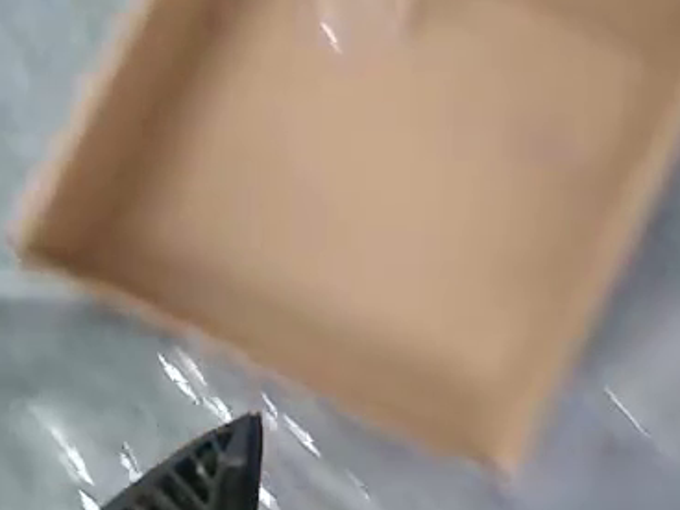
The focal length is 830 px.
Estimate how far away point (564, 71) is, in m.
0.349
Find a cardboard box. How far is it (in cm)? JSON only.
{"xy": [403, 224], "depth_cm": 34.4}
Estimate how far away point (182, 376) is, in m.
0.319
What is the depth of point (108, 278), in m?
0.334
